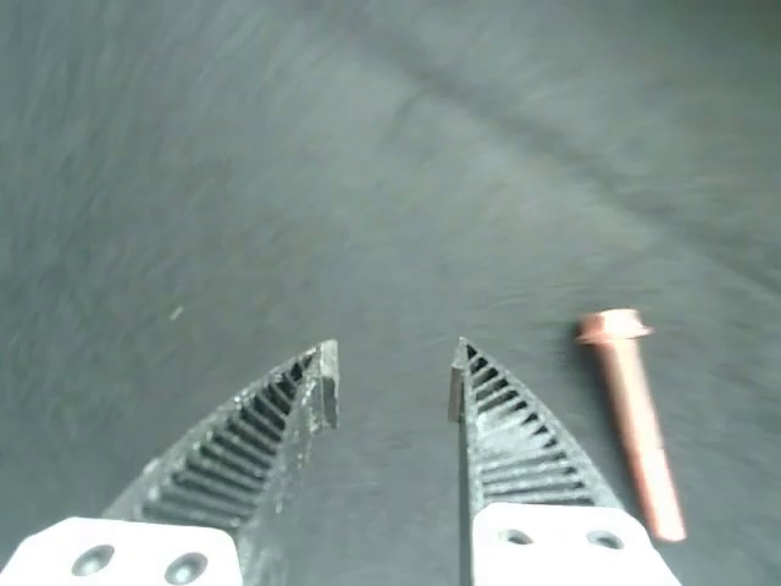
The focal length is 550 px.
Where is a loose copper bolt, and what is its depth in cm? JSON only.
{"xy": [629, 421], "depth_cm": 18.5}
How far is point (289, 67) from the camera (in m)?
0.212
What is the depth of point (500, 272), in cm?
20.4
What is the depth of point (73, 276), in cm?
18.3
